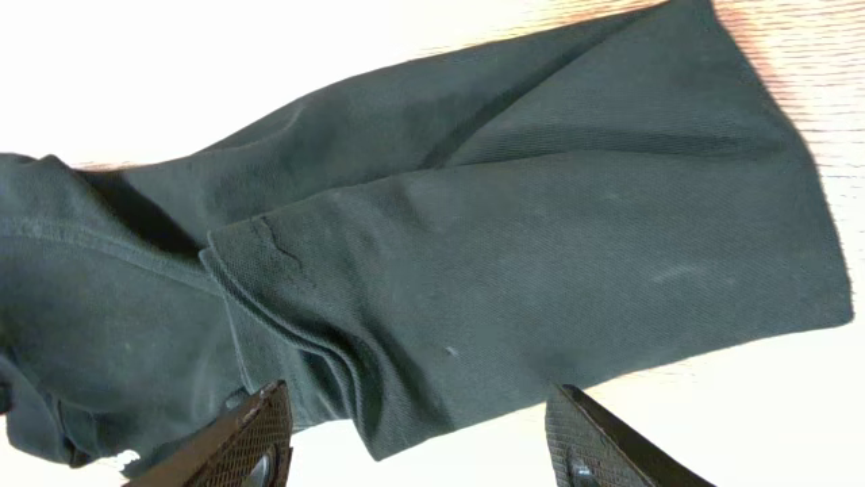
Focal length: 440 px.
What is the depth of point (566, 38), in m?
0.175
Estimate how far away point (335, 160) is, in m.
0.209
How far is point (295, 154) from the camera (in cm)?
21.2
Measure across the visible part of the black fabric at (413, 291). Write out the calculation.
True span ≈ 16.5 cm
Opposite edges: (363, 75), (446, 432)
Span in pixels = √((446 - 363)² + (432 - 75)²) = 367 px
